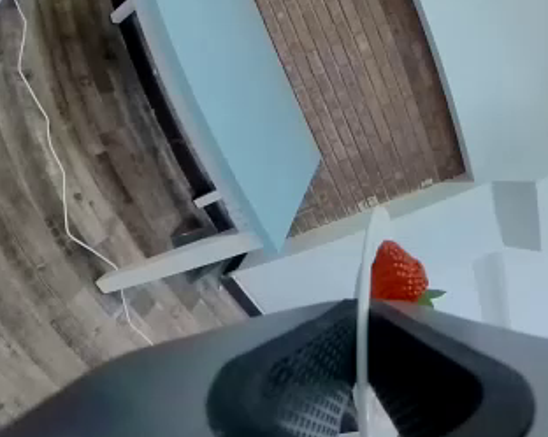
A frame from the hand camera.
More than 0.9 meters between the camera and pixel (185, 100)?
no
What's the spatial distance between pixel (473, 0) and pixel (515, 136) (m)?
0.642 meters
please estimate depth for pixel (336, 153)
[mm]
1246 millimeters
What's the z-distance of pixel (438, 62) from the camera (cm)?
82.3 centimeters
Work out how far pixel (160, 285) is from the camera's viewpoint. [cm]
131.4 centimeters
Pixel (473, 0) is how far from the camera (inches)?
24.7 inches
